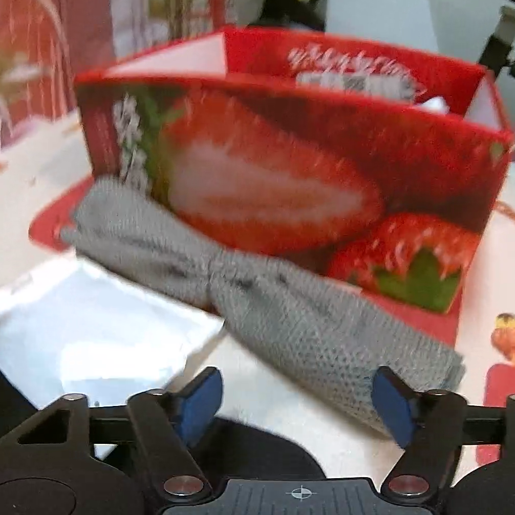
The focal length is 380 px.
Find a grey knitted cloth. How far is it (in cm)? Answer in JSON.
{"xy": [290, 305], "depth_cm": 20.8}
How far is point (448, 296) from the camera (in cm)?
23.4
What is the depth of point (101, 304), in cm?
24.2
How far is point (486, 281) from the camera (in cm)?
27.3
